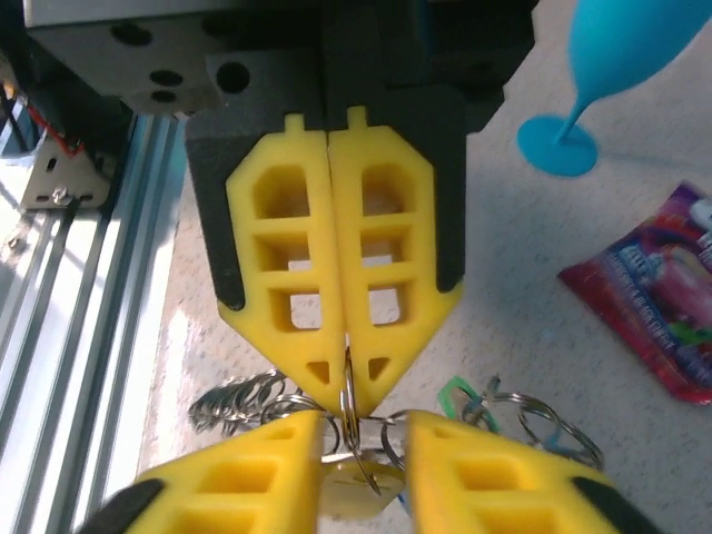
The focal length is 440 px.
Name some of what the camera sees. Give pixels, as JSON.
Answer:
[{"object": "keyring", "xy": [350, 414]}, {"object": "pale key", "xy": [365, 495]}]

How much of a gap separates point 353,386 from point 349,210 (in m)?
0.04

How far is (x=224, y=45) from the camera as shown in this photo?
84 mm

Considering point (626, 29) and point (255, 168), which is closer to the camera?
point (255, 168)

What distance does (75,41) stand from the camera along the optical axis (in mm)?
79

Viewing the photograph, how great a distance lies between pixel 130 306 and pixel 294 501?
0.30 metres

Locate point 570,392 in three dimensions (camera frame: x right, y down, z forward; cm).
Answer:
(14.6, 8.3, 29.8)

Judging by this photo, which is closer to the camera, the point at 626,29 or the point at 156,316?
the point at 626,29

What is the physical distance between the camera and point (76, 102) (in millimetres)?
341

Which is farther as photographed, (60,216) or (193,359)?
(60,216)

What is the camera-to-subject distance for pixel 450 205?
8.8cm

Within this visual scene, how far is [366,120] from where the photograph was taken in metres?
0.08

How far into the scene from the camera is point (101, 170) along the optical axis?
364 millimetres

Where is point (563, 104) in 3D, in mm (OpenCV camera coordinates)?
(204, -166, 428)

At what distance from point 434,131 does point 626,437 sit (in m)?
0.29

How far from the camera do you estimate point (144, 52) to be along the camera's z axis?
8.4 centimetres

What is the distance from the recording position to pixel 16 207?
354 mm

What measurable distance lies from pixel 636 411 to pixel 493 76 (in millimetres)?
280
